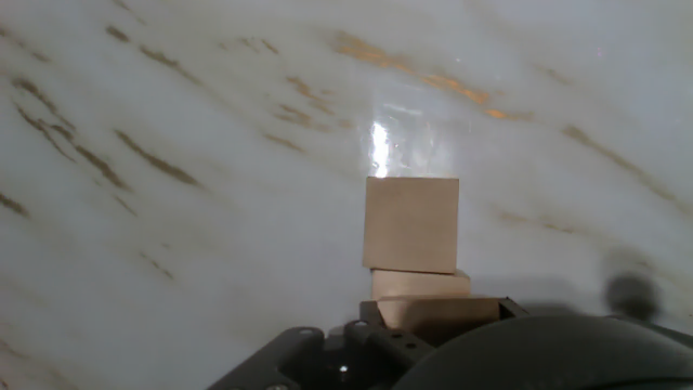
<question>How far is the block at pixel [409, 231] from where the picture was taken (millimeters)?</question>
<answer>252 millimeters.</answer>
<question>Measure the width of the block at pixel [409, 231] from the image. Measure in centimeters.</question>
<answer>4.6 centimeters.</answer>
